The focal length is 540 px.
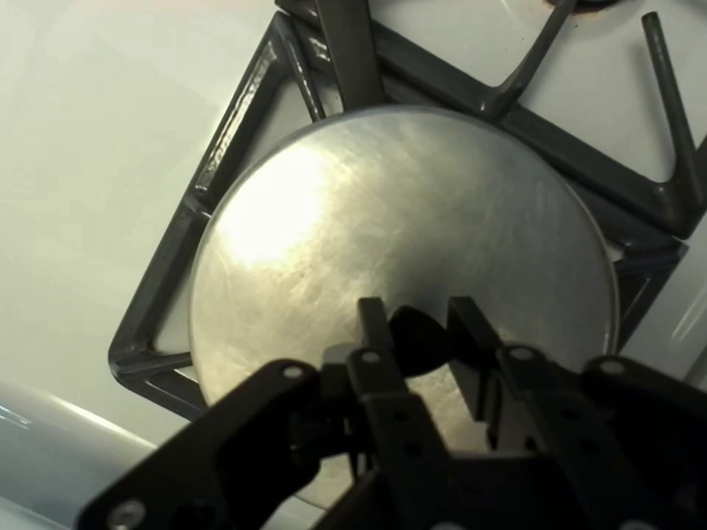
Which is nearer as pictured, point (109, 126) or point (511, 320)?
point (511, 320)

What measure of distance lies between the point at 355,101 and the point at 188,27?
0.12 meters

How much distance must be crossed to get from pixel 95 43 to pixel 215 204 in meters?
0.11

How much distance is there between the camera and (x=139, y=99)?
294 mm

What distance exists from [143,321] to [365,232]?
177mm

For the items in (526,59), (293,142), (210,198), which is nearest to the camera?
(293,142)

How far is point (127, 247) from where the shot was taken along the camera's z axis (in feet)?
1.00

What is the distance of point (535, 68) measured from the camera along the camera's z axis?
11.01 inches

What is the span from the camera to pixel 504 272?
19.6cm

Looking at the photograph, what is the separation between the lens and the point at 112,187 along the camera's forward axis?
0.30 meters

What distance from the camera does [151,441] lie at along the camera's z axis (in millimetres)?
324

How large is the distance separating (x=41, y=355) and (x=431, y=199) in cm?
25.7

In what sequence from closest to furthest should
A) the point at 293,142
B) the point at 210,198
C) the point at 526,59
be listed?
the point at 293,142 → the point at 526,59 → the point at 210,198

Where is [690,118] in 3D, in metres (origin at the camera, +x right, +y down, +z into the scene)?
(0.191, -0.083, 0.319)

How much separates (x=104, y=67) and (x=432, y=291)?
225mm

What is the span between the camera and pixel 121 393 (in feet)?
1.04

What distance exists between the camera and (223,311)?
0.19 metres

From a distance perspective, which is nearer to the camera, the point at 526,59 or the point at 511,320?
the point at 511,320

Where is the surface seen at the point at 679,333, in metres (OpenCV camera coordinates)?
(0.190, 0.040, 0.328)

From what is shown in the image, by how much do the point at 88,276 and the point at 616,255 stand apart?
304 mm

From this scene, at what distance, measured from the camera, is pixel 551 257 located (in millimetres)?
196

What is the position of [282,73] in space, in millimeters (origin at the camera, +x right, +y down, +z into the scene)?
(-39, -106, 296)

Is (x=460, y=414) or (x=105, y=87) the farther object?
(x=105, y=87)
